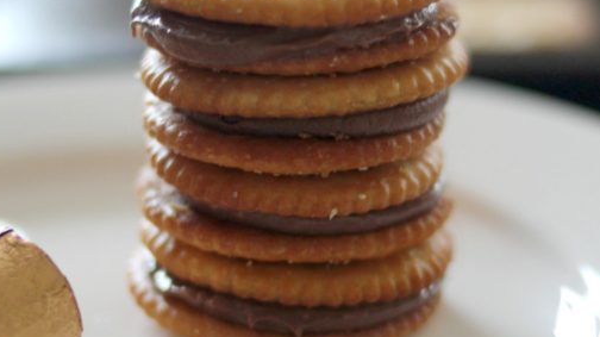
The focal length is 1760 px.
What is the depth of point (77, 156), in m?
0.319
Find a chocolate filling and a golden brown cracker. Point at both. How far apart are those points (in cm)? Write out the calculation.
Chocolate filling: pixel (262, 37), depth ~ 23.8 cm
Golden brown cracker: pixel (302, 89), depth ~ 24.1 cm
Difference across the image ~ 0.9 cm
Depth difference = 24.1 - 23.8 = 0.3 cm
Straight-line distance = sqrt(difference across the image**2 + depth difference**2) = sqrt(0.9**2 + 0.3**2) = 0.9 cm
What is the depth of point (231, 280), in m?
0.255
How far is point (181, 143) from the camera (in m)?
0.249
